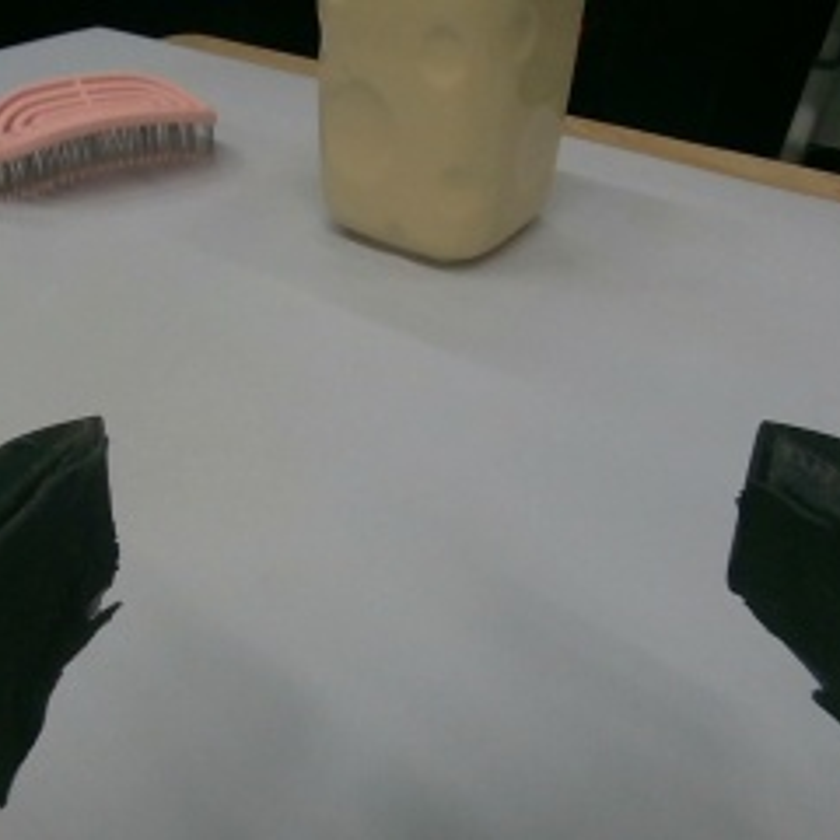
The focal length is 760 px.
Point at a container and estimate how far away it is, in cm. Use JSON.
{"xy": [446, 71], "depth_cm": 26.0}
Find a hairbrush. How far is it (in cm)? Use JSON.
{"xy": [75, 127], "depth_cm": 35.0}
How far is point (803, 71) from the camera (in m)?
1.42
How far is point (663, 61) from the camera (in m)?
1.60
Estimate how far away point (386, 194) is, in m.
0.30
